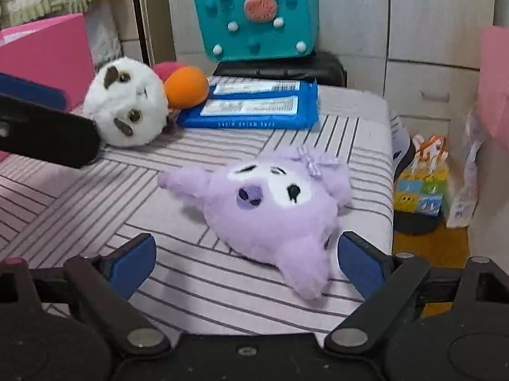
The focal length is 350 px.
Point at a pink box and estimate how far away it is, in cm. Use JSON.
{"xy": [48, 53], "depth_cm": 34.0}
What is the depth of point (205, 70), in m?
1.161
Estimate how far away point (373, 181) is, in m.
0.241
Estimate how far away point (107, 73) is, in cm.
26.1
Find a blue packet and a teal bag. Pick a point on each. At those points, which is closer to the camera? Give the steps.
Blue packet: pixel (255, 105), depth: about 32.9 cm
Teal bag: pixel (255, 19), depth: about 83.1 cm
Compare the depths: 32.9 < 83.1
Closer to the camera: blue packet
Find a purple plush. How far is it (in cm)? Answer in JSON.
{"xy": [275, 205], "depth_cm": 17.1}
